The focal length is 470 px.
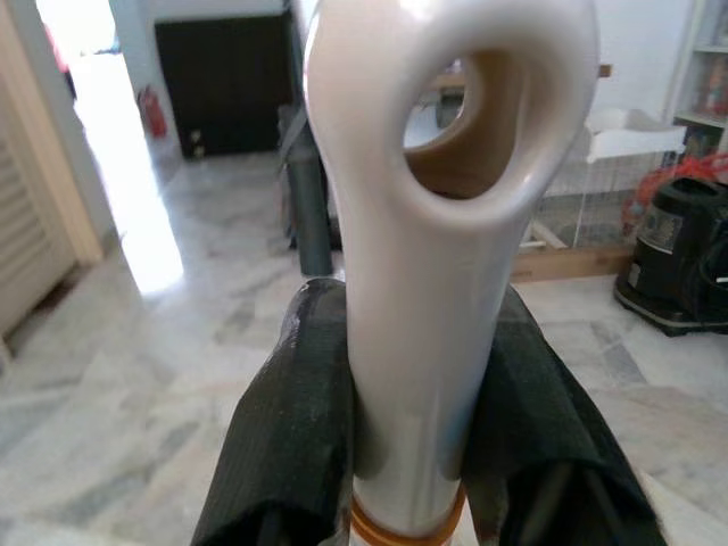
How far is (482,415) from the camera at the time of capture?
0.07 metres

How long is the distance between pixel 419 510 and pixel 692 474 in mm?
1136

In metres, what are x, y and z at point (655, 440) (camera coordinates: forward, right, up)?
(1.005, 0.624, -0.369)

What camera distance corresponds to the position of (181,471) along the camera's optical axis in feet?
3.29

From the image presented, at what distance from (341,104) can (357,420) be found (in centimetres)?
4.6

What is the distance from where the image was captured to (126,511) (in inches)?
36.60

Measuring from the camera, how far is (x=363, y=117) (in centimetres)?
6.5

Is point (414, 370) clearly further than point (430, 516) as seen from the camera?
No

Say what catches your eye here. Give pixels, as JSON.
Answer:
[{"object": "broom handle", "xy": [438, 262]}]

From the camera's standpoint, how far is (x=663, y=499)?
0.90 meters

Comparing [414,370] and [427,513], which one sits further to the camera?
[427,513]

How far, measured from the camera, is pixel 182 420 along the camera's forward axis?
44.39 inches

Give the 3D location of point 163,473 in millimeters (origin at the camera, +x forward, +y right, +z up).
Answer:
(998, -444, -438)

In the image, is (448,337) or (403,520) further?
(403,520)

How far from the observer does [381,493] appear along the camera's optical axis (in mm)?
76

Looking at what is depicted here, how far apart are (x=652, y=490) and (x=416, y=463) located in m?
1.08

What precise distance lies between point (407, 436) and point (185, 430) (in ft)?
3.86

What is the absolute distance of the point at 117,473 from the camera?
1.00 m
